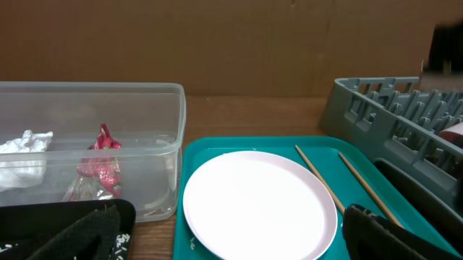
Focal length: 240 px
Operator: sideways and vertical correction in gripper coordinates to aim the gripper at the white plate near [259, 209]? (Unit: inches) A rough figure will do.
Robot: 1 right and 6 down
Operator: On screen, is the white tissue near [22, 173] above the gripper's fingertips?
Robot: yes
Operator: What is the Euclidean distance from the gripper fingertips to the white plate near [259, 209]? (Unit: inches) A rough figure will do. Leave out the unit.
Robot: 8
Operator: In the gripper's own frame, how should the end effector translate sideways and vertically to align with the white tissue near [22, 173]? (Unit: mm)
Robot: 196 left and 59 down
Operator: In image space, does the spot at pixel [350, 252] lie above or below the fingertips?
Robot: below
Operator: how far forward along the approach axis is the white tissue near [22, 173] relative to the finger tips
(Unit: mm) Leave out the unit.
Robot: 106
